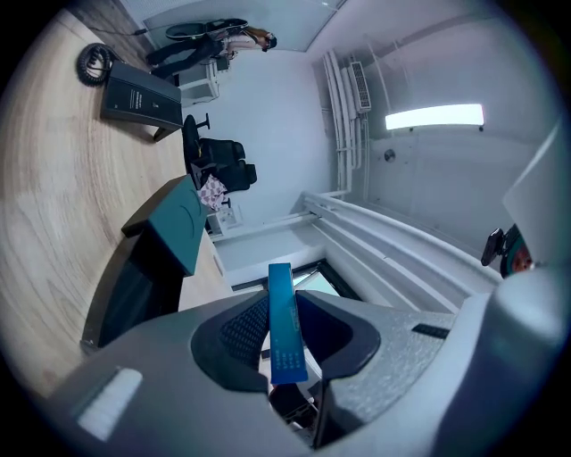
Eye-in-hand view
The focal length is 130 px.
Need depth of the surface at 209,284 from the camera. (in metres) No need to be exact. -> 0.45m.
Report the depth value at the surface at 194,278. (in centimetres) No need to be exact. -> 36cm.
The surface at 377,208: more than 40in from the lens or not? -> Yes.
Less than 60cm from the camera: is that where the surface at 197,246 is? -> Yes.
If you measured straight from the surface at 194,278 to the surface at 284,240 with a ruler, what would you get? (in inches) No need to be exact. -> 68in.
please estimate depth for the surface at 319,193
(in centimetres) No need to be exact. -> 277cm.
